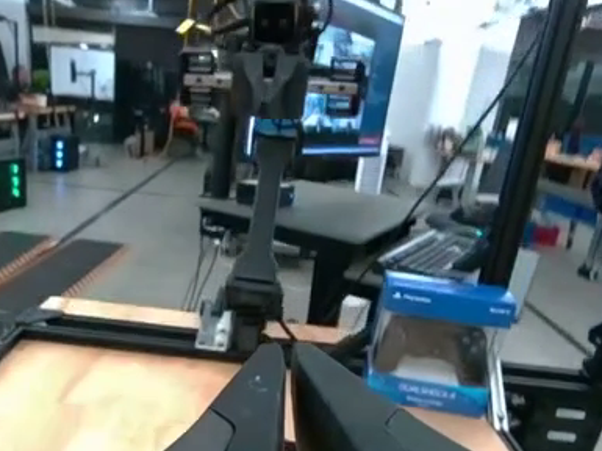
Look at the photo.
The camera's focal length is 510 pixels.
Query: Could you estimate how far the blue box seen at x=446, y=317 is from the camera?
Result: ~69.0 cm
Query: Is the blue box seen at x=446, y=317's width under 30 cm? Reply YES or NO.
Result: YES
